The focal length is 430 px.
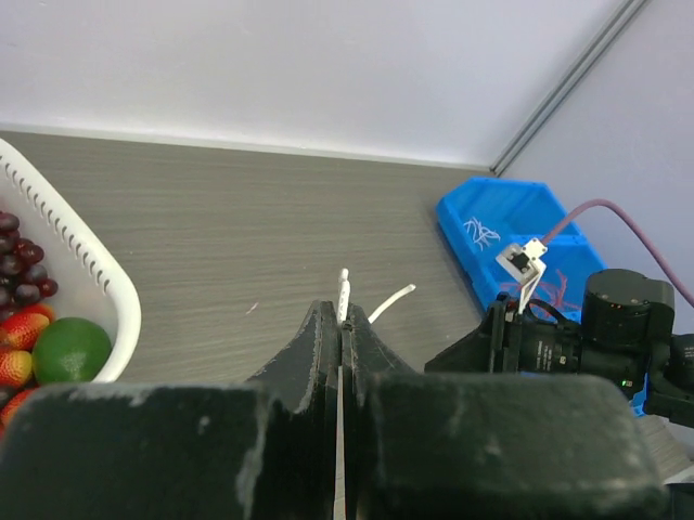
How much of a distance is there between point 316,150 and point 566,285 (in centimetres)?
55.6

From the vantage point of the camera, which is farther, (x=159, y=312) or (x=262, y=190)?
(x=262, y=190)

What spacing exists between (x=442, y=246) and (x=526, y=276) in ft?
1.218

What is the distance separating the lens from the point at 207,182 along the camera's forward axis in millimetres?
687

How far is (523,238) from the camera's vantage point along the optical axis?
71.7 cm

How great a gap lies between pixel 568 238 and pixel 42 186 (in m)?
0.787

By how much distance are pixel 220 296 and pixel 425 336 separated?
31.2cm

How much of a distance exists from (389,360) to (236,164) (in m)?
0.701

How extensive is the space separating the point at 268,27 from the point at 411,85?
0.298 metres

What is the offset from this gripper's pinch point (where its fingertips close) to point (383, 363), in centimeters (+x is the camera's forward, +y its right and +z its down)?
(-5.7, 1.1, 0.4)

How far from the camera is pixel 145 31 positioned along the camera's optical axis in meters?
0.592

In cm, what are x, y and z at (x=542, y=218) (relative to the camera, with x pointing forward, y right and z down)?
(86.9, 39.9, -9.0)

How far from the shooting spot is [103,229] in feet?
1.861

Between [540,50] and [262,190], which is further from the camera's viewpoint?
[540,50]

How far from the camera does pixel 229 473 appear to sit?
0.030 m

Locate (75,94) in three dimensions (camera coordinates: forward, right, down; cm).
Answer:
(62.9, -40.7, -25.1)

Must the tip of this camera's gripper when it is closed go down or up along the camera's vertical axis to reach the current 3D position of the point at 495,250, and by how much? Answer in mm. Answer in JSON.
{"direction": "up", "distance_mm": 38}

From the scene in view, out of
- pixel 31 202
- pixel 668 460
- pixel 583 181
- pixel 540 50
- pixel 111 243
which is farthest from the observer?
pixel 583 181

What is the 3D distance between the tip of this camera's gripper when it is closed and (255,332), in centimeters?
43.2

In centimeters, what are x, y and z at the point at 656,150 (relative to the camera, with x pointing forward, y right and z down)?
(78.4, 57.5, -21.0)

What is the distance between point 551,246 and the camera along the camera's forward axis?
2.465 ft

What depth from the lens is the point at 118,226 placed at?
1.897 ft

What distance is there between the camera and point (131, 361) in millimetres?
479

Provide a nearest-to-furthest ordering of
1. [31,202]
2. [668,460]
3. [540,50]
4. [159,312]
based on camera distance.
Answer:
[31,202] → [159,312] → [668,460] → [540,50]

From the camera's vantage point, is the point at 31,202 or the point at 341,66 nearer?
the point at 31,202

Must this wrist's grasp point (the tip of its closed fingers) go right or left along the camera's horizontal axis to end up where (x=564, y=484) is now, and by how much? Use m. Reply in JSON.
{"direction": "right", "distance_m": 0.019}

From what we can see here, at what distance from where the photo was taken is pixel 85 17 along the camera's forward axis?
21.87 inches
